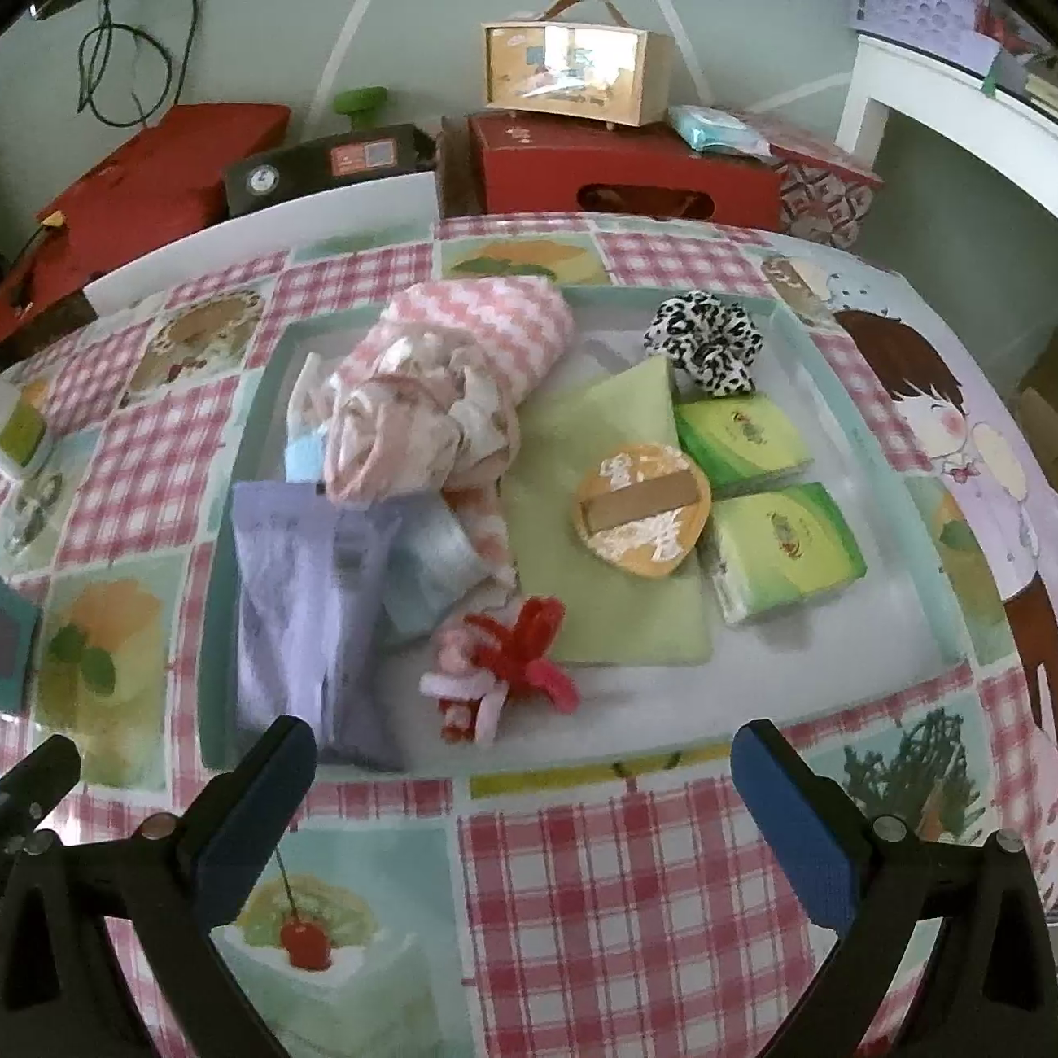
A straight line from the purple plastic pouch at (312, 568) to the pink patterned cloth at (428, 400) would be 6.6 cm long.
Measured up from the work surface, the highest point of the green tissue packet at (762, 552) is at 2.5 cm.
